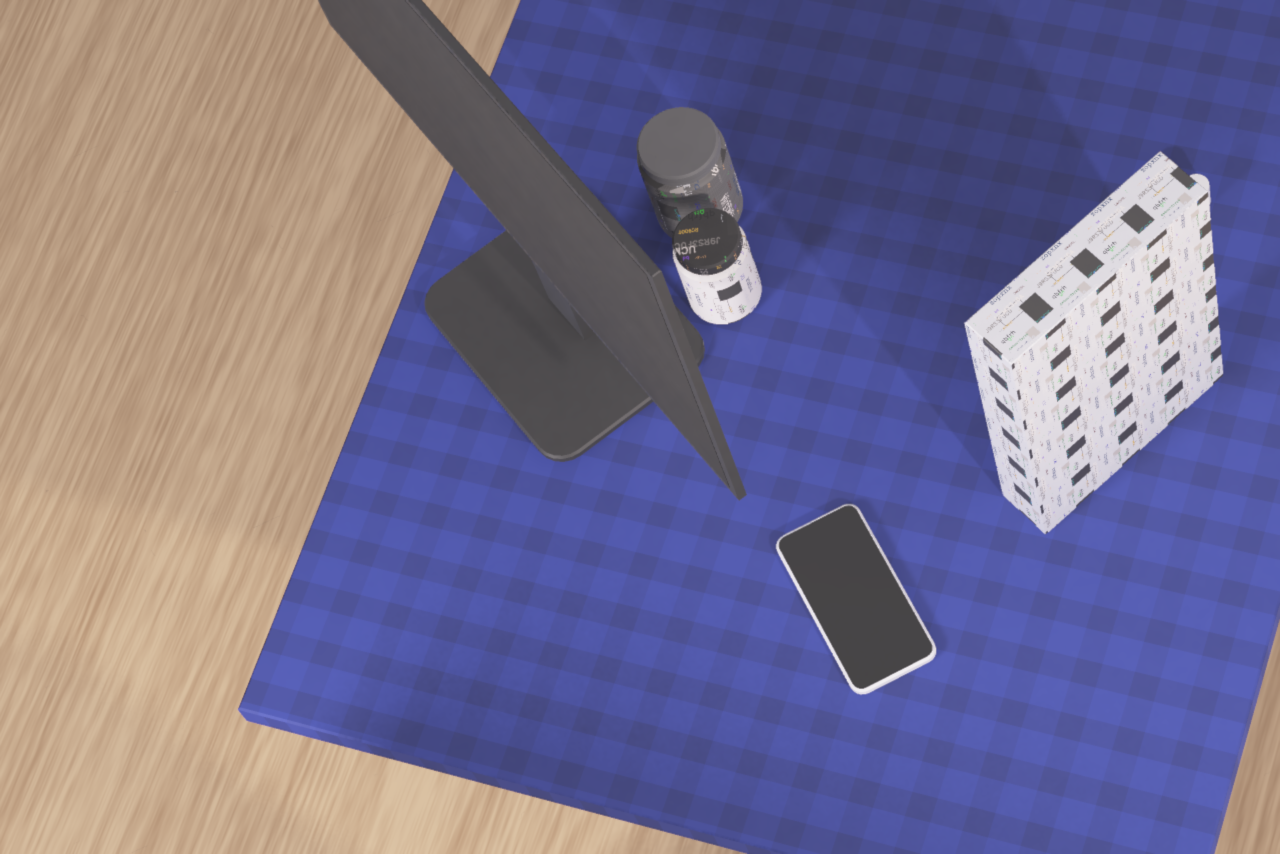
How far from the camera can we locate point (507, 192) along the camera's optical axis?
2.683m

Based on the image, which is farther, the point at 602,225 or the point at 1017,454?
the point at 1017,454

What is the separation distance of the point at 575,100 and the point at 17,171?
118.2 centimetres

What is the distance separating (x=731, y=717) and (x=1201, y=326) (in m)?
0.489

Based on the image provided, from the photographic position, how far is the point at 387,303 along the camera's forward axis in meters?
3.841

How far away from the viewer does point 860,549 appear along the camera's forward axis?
2792 millimetres

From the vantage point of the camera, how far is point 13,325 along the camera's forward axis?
3923 mm

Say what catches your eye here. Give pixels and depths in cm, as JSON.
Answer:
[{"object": "monitor", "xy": [567, 246], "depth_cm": 259.4}, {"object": "box", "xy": [1099, 342], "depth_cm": 258.9}]

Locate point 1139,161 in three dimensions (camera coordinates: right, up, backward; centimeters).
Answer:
(42.6, 22.6, -291.1)

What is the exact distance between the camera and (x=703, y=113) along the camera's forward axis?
287.8cm

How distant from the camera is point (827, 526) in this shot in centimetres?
280.7

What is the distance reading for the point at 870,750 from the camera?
8.934 feet

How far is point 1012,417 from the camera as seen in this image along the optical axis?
8.548 feet

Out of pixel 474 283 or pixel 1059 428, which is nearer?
pixel 1059 428

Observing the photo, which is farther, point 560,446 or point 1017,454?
point 560,446

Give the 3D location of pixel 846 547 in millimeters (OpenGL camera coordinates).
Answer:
(169, -99, -2795)

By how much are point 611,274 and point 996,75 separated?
24.13 inches

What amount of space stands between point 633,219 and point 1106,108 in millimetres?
420
